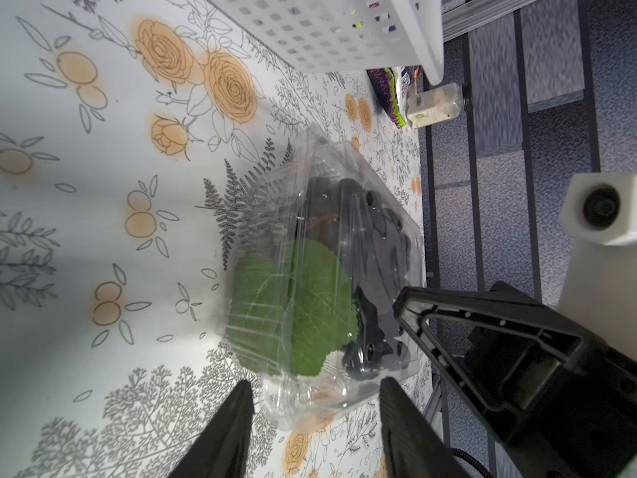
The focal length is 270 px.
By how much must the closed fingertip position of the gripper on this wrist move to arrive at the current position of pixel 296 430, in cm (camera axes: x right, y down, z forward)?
(-1.5, 8.4, 10.5)

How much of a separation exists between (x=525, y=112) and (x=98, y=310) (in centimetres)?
69.3

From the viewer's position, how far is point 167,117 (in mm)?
132

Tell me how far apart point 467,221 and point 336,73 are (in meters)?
0.444

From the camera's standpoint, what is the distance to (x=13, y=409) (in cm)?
8.5

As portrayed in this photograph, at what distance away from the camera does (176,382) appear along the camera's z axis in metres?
0.129

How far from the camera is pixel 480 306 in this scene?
135mm

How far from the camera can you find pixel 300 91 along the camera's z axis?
22.7 cm

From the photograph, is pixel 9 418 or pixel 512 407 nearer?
pixel 9 418

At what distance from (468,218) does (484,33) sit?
363 mm

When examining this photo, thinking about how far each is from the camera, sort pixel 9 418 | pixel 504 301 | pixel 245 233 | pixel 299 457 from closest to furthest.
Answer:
pixel 9 418
pixel 504 301
pixel 245 233
pixel 299 457

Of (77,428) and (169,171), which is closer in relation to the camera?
(77,428)

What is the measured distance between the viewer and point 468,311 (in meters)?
0.136

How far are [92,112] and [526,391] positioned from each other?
22.1 cm

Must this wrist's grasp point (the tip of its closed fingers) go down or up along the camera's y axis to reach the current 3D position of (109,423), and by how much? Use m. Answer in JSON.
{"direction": "down", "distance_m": 0.019}

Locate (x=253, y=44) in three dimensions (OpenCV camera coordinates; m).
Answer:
(-0.045, -0.126, 0.183)

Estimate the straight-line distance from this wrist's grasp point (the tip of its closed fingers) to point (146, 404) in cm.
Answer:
8.0

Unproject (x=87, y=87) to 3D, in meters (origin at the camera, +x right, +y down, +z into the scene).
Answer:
(-0.093, -0.057, 0.105)

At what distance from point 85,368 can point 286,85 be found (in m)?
0.206

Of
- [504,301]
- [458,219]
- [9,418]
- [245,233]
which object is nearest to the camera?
[9,418]

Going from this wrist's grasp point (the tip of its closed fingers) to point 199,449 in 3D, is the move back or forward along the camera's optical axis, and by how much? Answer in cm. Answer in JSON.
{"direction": "back", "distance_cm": 3.2}

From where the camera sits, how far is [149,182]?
0.123 m

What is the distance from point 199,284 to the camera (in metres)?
0.141

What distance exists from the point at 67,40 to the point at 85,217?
0.064 m

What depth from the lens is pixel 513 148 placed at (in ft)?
1.764

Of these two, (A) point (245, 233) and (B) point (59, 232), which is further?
(A) point (245, 233)

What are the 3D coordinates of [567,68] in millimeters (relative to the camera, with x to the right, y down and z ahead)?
(451, -290, 494)
